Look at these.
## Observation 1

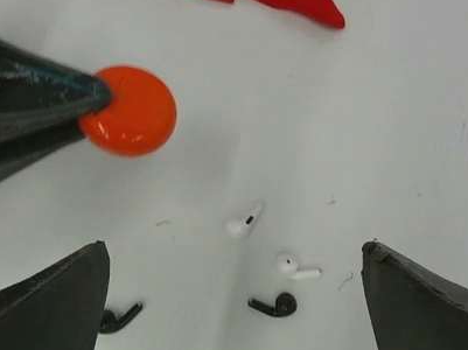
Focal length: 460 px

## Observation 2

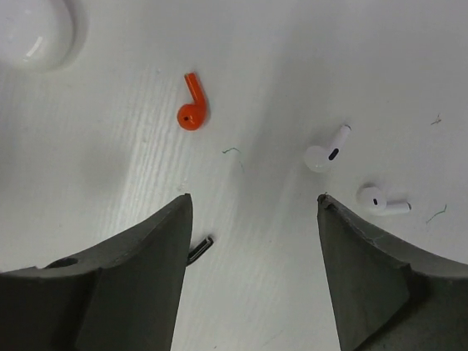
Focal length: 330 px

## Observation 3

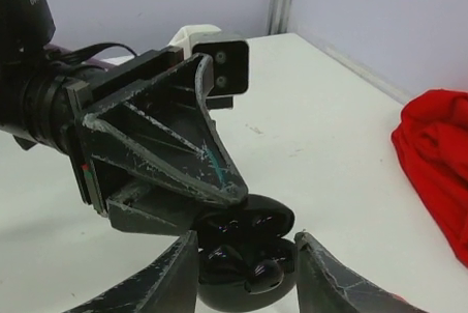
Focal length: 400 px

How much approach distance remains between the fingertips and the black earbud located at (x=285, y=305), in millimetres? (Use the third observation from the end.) 57 millimetres.
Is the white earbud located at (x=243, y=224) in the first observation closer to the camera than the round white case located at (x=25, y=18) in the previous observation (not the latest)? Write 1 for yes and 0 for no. 0
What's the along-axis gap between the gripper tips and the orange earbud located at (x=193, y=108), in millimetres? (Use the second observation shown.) 59 millimetres.
